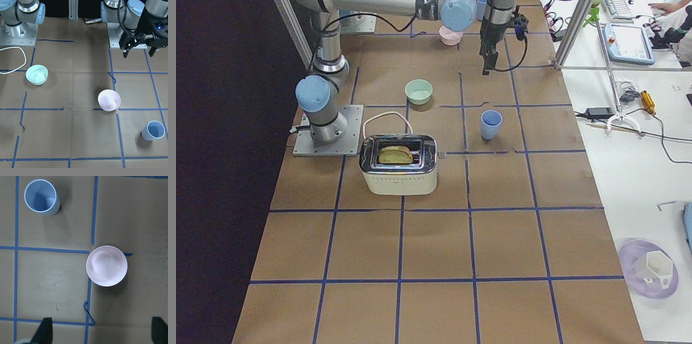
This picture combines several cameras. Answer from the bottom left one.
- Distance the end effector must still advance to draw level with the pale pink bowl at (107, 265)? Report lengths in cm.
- 35.3 centimetres ahead.
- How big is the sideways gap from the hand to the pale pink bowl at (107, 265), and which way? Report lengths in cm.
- 4.1 centimetres right, approximately.
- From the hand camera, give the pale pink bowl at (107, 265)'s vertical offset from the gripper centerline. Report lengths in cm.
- Jog 0.4 centimetres up.
